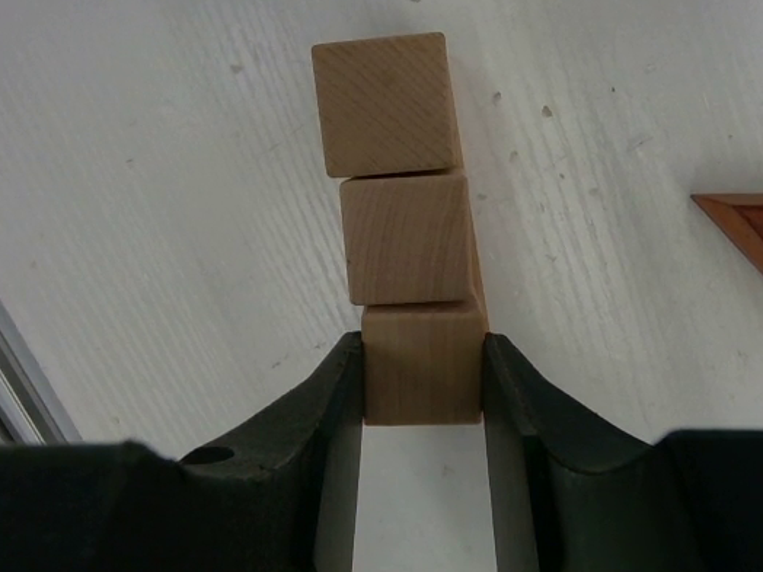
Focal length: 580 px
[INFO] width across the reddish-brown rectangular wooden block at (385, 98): 29 mm
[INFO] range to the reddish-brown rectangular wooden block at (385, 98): 125 mm
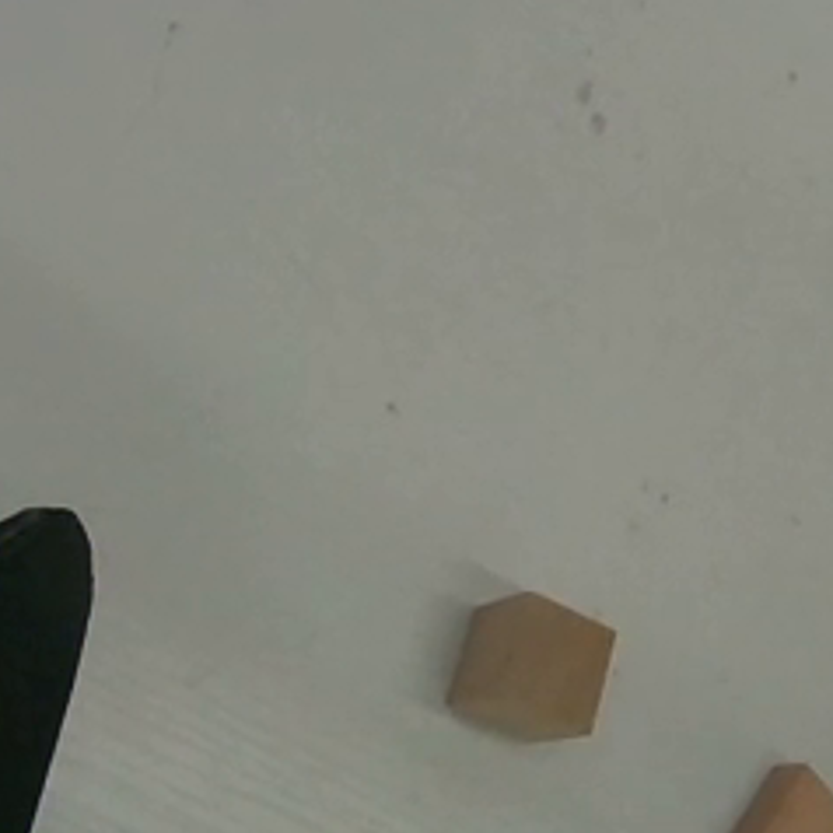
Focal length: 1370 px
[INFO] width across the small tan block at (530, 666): 40 mm
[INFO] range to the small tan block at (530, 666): 368 mm
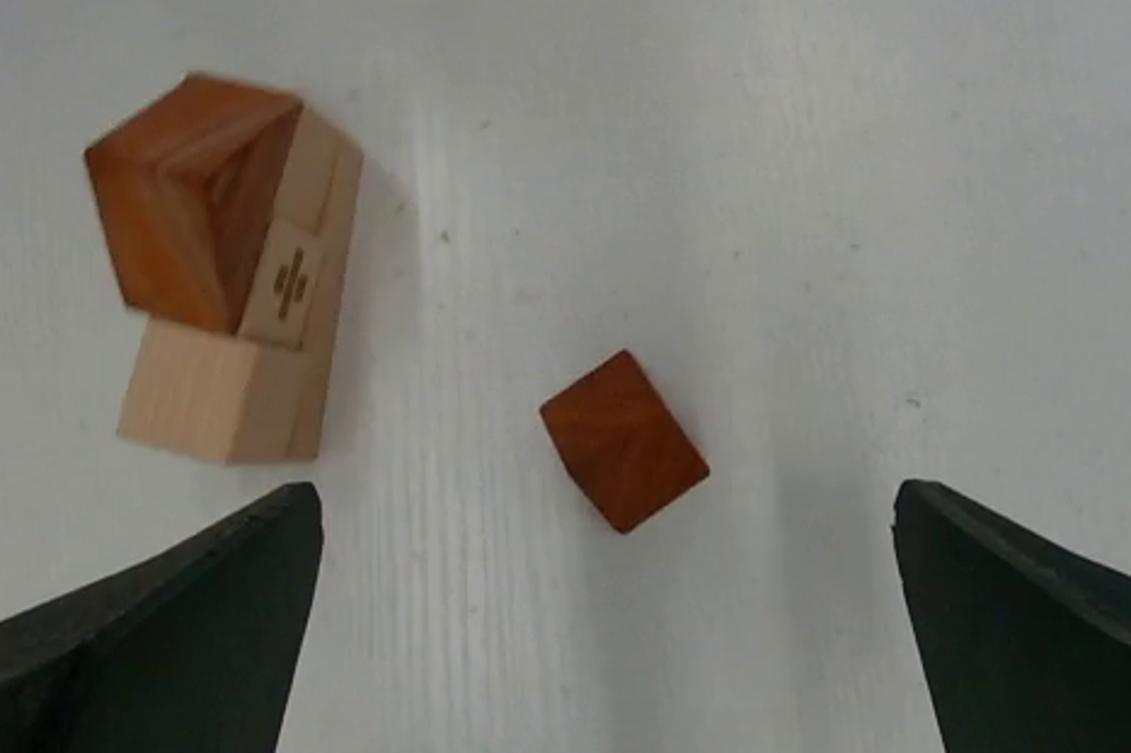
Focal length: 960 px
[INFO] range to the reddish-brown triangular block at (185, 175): 196 mm
